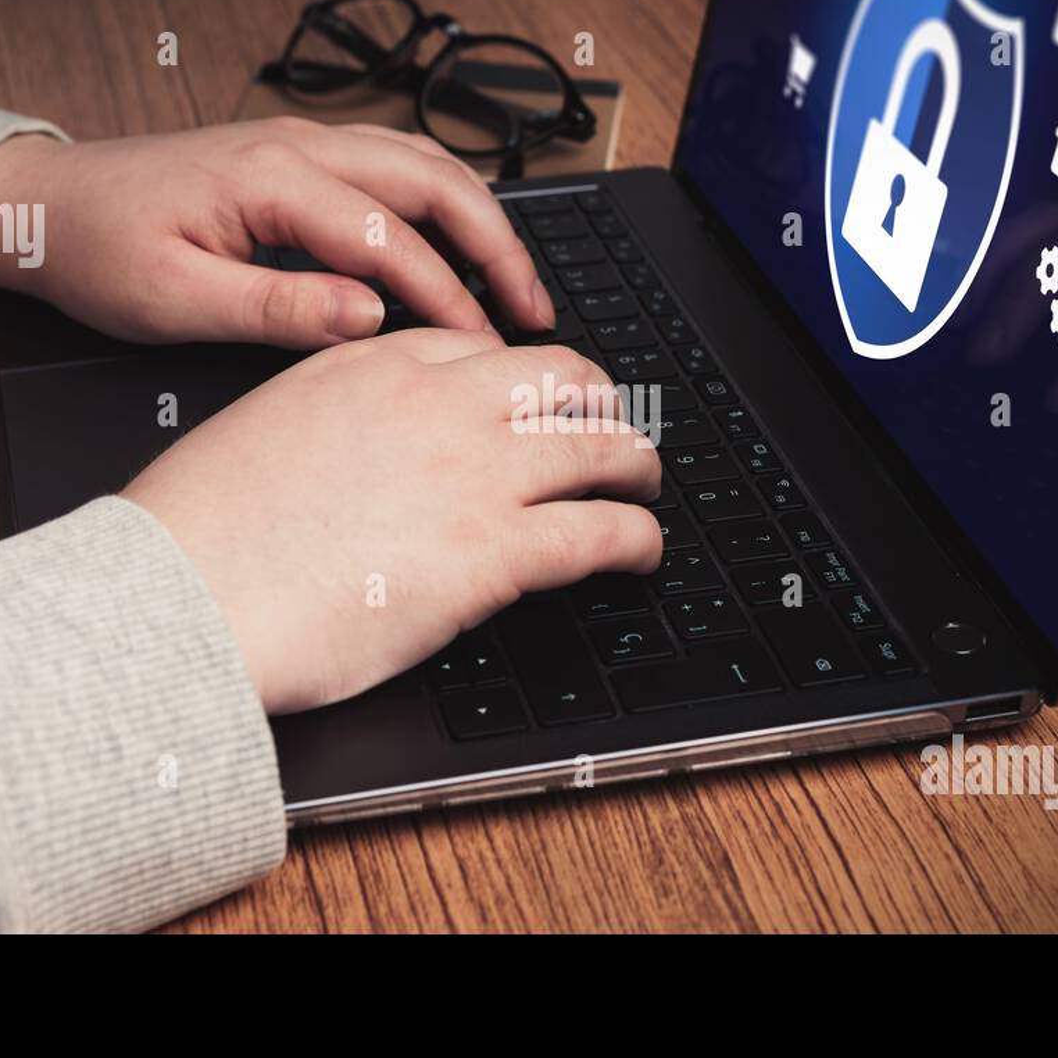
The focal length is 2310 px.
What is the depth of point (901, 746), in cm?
66.6
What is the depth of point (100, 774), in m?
0.598
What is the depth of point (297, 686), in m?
0.629
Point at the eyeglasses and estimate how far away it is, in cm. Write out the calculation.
Pixel: (447, 89)
Opposite edges: (292, 31), (596, 128)
Size in the image = sqrt((596 - 292)**2 + (128 - 31)**2) = 319 px
True size ~ 14.1 cm
Distance = focal length * true size / size in the image = 2310 * 14.1 / 319 = 102.1 cm
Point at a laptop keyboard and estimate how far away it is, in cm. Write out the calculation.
Pixel: (700, 531)
Opposite edges: (603, 195), (694, 704)
Size in the image = sqrt((694 - 603)**2 + (704 - 195)**2) = 517 px
True size ~ 15.3 cm
Distance = focal length * true size / size in the image = 2310 * 15.3 / 517 = 68.4 cm
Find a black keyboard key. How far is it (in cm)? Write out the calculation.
Pixel: (700, 675)
Opposite edges: (617, 692), (772, 662)
Size in the image = sqrt((772 - 617)**2 + (692 - 662)**2) = 158 px
True size ~ 4.4 cm
Distance = focal length * true size / size in the image = 2310 * 4.4 / 158 = 64.3 cm
